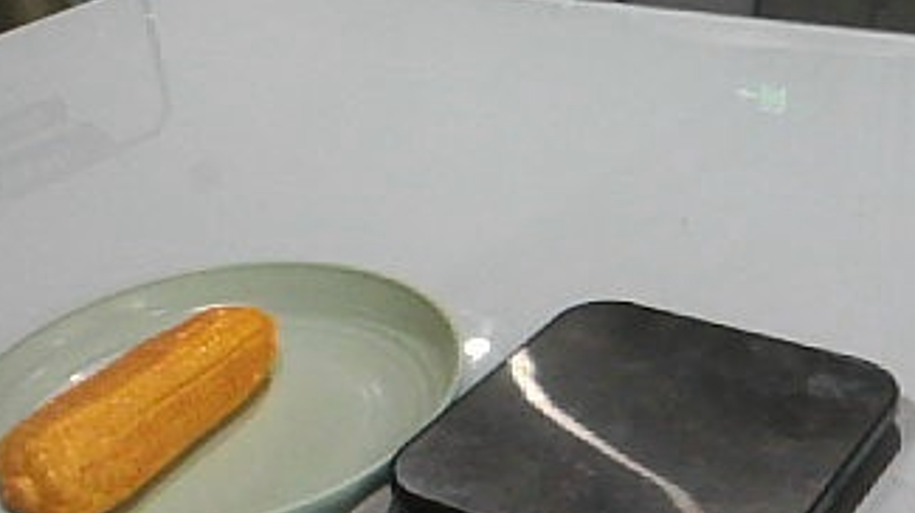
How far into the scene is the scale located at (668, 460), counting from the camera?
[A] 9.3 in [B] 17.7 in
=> B
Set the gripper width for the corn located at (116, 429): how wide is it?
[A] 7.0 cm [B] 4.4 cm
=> B
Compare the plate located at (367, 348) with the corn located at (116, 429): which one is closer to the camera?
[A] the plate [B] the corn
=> B
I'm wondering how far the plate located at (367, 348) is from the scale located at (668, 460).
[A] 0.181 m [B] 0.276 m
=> A
